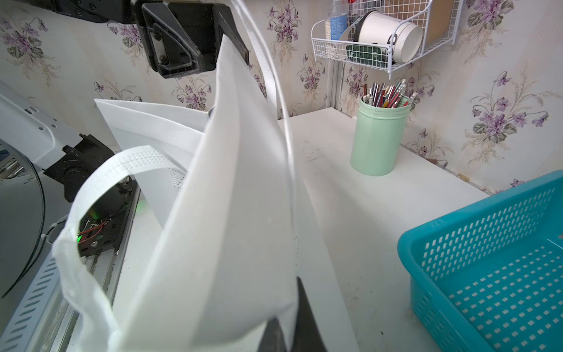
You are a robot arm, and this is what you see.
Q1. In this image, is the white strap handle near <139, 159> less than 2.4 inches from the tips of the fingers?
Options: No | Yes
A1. No

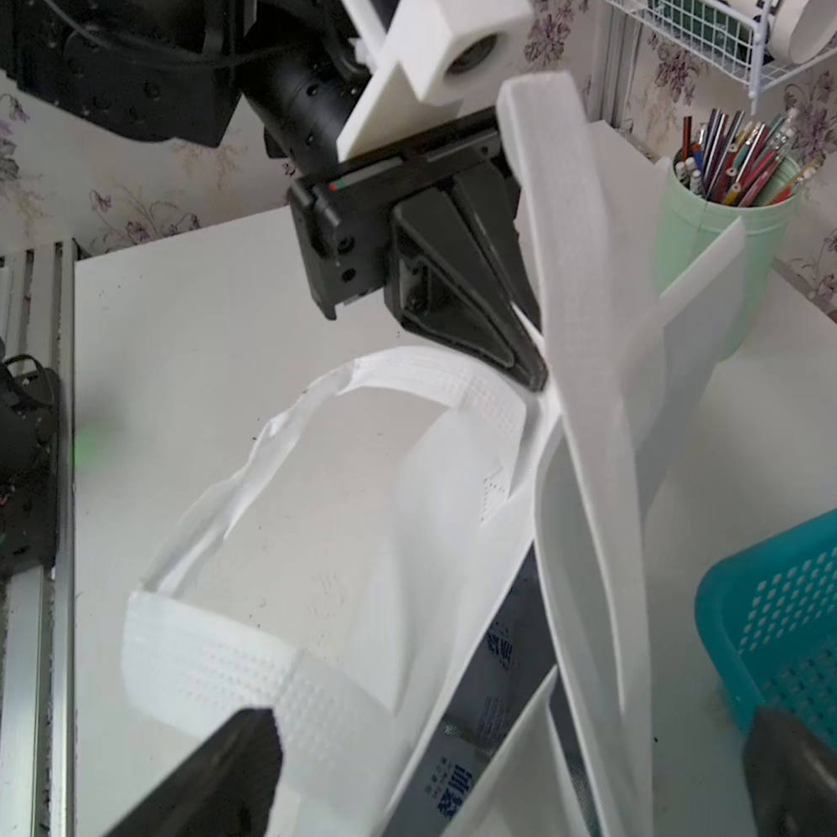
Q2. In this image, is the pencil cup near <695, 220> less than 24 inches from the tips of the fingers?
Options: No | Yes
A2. Yes

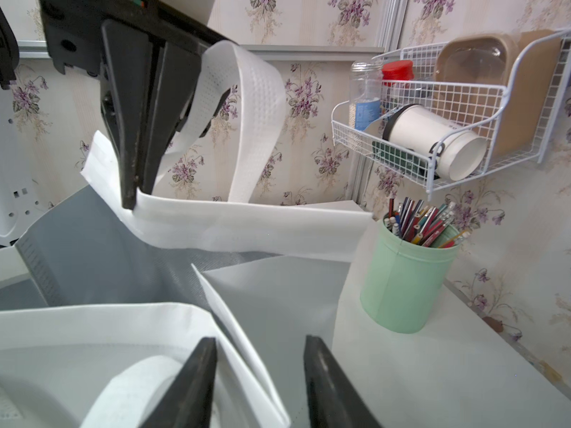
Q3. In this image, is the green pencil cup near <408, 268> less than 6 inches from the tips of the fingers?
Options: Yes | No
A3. No

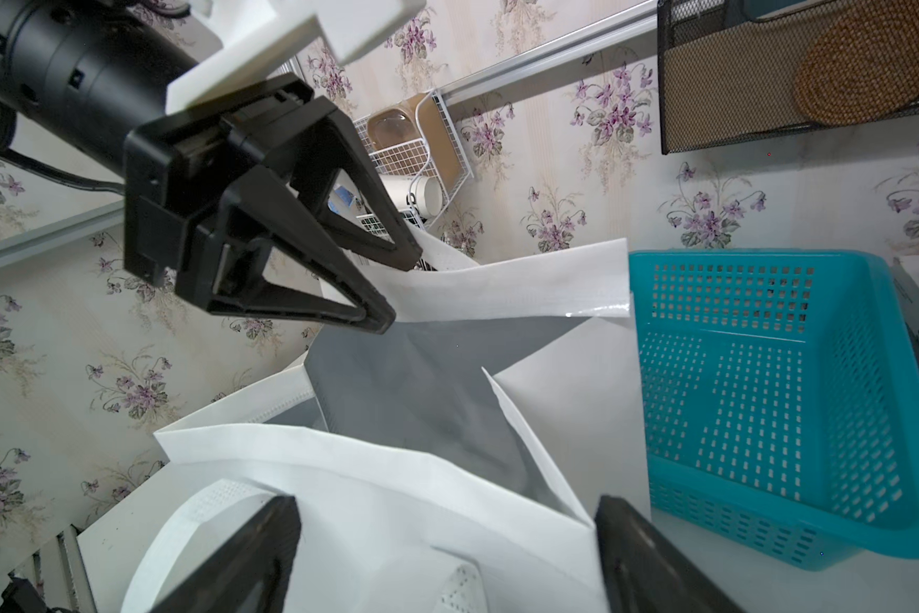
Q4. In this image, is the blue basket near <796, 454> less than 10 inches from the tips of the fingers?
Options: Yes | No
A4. No

